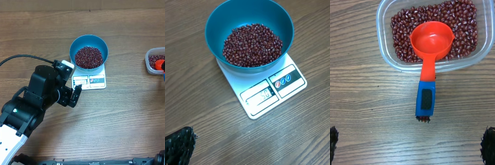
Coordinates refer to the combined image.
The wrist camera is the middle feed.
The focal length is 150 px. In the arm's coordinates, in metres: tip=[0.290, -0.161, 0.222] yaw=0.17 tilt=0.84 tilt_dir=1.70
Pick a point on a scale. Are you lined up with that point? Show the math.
Scale: at (267, 87)
Where the gripper would land if it went straight down: (261, 140)
Error right in the picture: about 0.011 m
Error up in the picture: about 0.110 m
Picture right, in the arm's axes = (cos(yaw), sin(yaw)) = (cos(0.17), sin(0.17)) = (0.986, 0.169)
Picture up, in the arm's axes = (-sin(yaw), cos(yaw)) = (-0.169, 0.986)
Move = error right * picture right + error up * picture up = 0.011 * (0.986, 0.169) + 0.110 * (-0.169, 0.986) = (-0.008, 0.110) m
Goal = tip + move = (0.290, -0.161) + (-0.008, 0.110) = (0.282, -0.051) m
Distance to move = sqrt((-0.008)^2 + 0.110^2) = 0.110 m
Lined up (within 0.02 m)? 0.110 >= 0.02, so no
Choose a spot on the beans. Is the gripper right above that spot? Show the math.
Beans: at (252, 44)
Where the gripper would land if it went straight down: (261, 140)
Error right in the picture: about -0.027 m
Error up in the picture: about 0.193 m
Picture right, in the arm's axes = (cos(yaw), sin(yaw)) = (cos(0.17), sin(0.17)) = (0.986, 0.169)
Picture up, in the arm's axes = (-sin(yaw), cos(yaw)) = (-0.169, 0.986)
Move = error right * picture right + error up * picture up = -0.027 * (0.986, 0.169) + 0.193 * (-0.169, 0.986) = (-0.059, 0.186) m
Goal = tip + move = (0.290, -0.161) + (-0.059, 0.186) = (0.231, 0.025) m
Distance to move = sqrt((-0.059)^2 + 0.186^2) = 0.195 m
Lined up (within 0.02 m)? 0.195 >= 0.02, so no
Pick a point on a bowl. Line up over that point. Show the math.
Bowl: at (223, 20)
Where the gripper would land if it went straight down: (261, 140)
Error right in the picture: about -0.090 m
Error up in the picture: about 0.238 m
Picture right, in the arm's axes = (cos(yaw), sin(yaw)) = (cos(0.17), sin(0.17)) = (0.986, 0.169)
Picture up, in the arm's axes = (-sin(yaw), cos(yaw)) = (-0.169, 0.986)
Move = error right * picture right + error up * picture up = -0.090 * (0.986, 0.169) + 0.238 * (-0.169, 0.986) = (-0.129, 0.219) m
Goal = tip + move = (0.290, -0.161) + (-0.129, 0.219) = (0.161, 0.058) m
Distance to move = sqrt((-0.129)^2 + 0.219^2) = 0.254 m
Lined up to begin with (within 0.02 m)? 0.254 >= 0.02, so no
